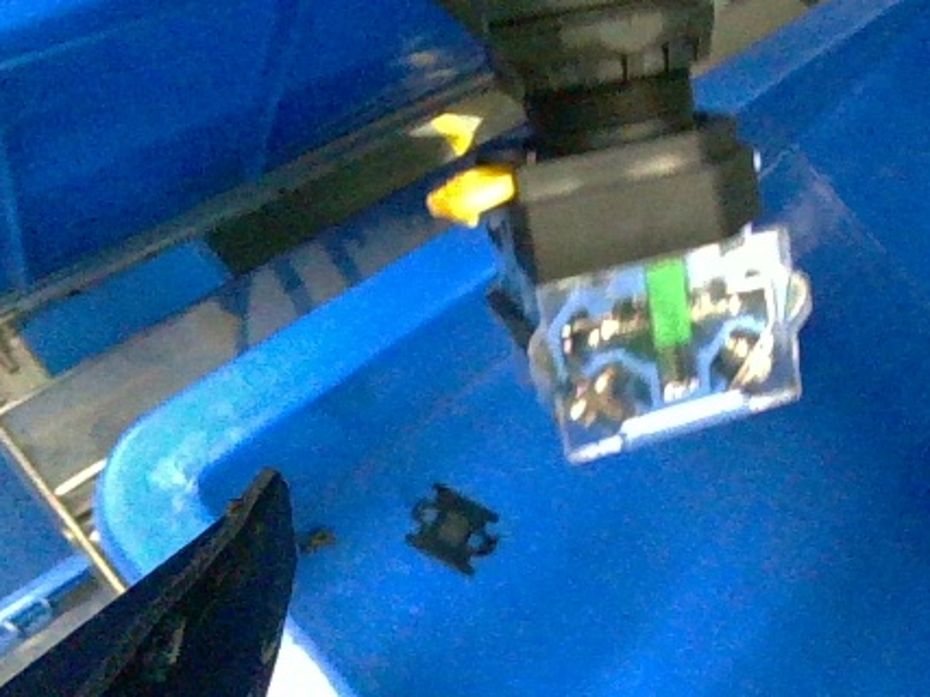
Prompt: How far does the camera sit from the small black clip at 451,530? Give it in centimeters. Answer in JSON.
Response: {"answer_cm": 35.6}

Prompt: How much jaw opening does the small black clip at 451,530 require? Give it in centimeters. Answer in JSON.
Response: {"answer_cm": 3.8}

